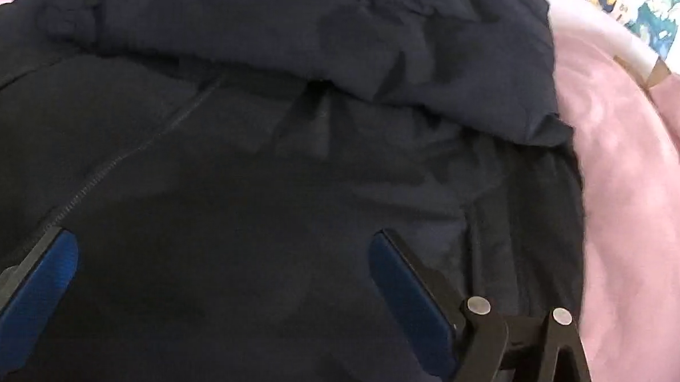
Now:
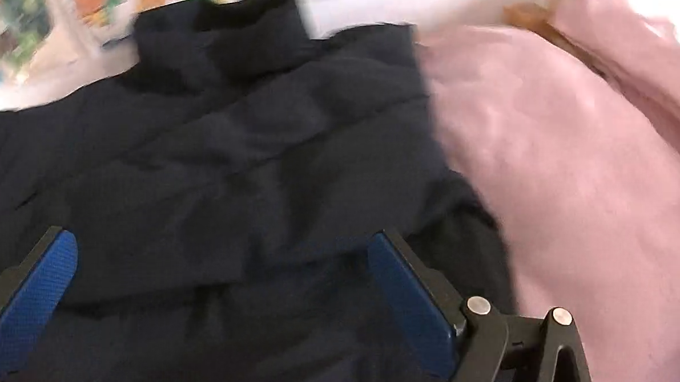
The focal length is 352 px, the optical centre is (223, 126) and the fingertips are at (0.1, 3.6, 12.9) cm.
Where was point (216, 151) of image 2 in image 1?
out of view
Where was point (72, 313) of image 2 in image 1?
[141, 63]
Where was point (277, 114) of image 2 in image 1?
out of view
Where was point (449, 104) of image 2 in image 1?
[563, 78]
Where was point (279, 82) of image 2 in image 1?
out of view
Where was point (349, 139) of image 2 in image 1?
[494, 38]
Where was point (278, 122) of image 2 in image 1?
out of view
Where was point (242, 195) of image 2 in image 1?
[392, 21]
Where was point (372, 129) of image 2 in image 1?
[514, 43]
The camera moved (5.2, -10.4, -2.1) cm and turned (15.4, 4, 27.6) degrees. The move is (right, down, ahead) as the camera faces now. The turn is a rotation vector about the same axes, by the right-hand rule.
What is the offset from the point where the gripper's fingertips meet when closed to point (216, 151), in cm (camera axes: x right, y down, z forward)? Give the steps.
Match in image 1: out of view, so can't triangulate
Estimated depth ≈ 29.1 cm
Right of the camera = (x - centre x) · depth / focal length = (216 - 223) · 29.1 / 352 = -0.6 cm
Down from the camera = (y - centre y) · depth / focal length = (151 - 126) · 29.1 / 352 = 2.1 cm
Offset = (right, down, depth) - fingertips = (-0.6, 2.1, 29.1) - (0.1, 3.6, 12.9) = (-0.7, -1.5, 16.2) cm
Between the fingers? no
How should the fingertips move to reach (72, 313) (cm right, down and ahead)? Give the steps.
Match in image 1: (141, 63)
Lens distortion: too large to triangulate
Estimated depth ≈ 23.6 cm
Right of the camera ≈ -12.2 cm
Down from the camera ≈ 15.2 cm
Offset = (right, down, depth) - fingertips = (-12.2, 15.2, 23.6) - (0.1, 3.6, 12.9) = (-12.3, 11.6, 10.7) cm
Between the fingers? no
